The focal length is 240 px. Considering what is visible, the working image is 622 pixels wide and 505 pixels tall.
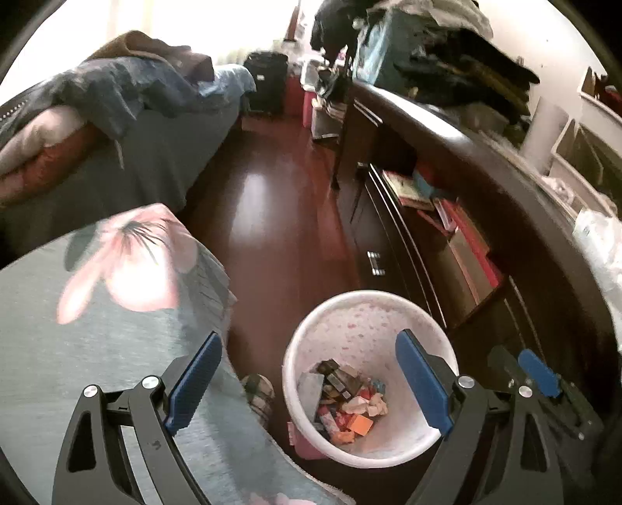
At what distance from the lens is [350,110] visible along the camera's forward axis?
914 mm

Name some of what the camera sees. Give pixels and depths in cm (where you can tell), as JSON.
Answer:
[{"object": "bed", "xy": [116, 128]}, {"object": "suitcase", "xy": [268, 81], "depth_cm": 185.4}, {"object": "white trash bin", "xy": [369, 310], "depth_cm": 32.6}, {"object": "grey floral cloth", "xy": [116, 295], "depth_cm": 15.8}]

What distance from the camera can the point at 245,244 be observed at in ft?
3.194

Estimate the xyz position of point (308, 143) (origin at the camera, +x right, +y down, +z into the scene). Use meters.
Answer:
(0.000, -1.018, 1.774)

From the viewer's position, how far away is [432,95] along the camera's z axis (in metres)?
0.375

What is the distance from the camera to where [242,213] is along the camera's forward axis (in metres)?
1.093

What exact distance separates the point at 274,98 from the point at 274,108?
0.123 metres

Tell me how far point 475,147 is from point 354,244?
0.653m

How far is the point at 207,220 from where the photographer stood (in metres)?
1.027

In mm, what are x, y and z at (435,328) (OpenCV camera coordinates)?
(172, 83, 281)

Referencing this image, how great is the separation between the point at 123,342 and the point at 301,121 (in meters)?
2.567

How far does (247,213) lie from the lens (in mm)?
1103

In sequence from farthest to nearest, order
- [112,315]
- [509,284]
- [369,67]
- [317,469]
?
[369,67], [317,469], [509,284], [112,315]

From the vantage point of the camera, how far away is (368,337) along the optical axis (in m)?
0.378

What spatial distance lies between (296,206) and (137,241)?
1.029m

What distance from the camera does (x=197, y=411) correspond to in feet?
0.394

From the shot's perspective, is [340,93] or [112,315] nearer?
[112,315]

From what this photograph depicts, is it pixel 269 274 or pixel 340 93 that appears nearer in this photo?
pixel 269 274
